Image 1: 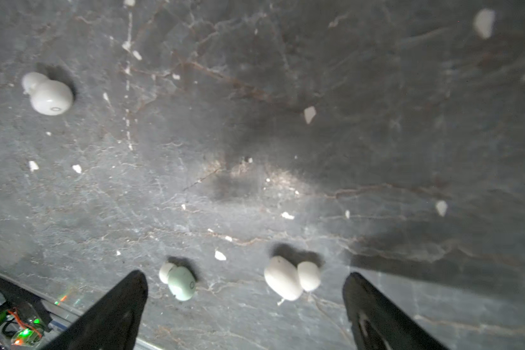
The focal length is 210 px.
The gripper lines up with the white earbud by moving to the left.
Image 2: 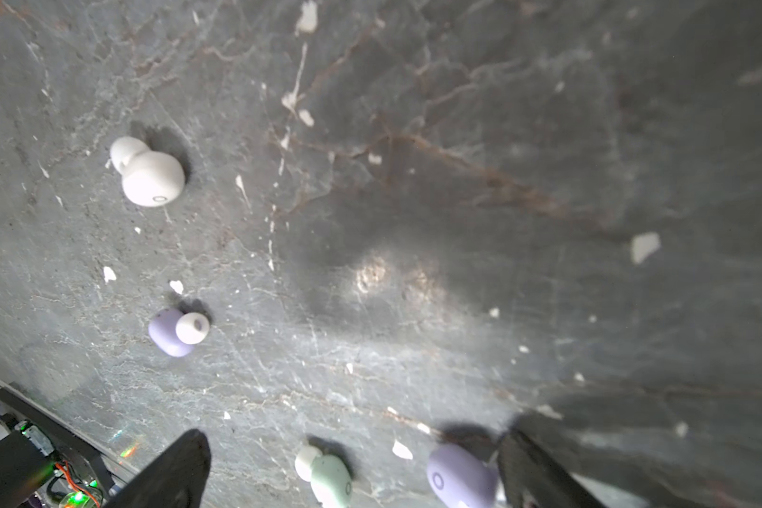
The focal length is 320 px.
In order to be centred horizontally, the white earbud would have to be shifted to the right.
